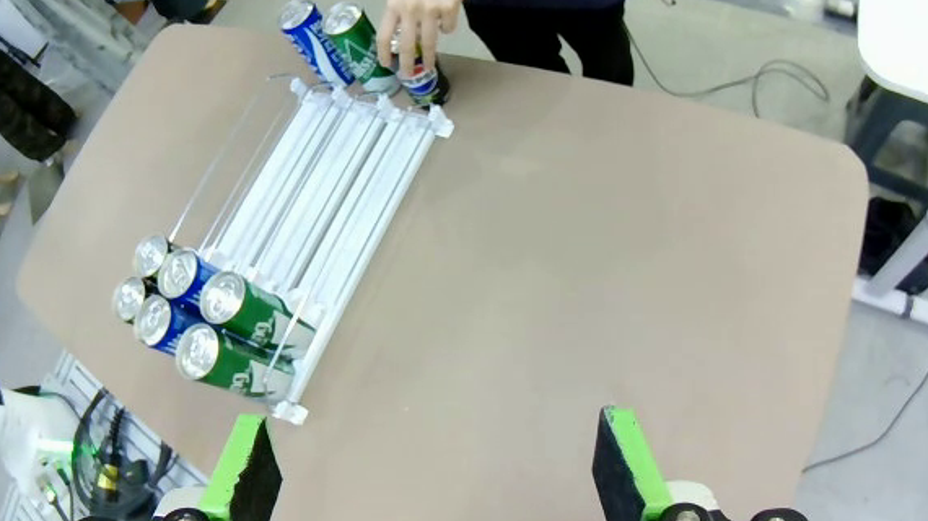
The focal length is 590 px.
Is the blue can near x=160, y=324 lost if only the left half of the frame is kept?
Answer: no
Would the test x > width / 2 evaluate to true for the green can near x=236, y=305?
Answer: no
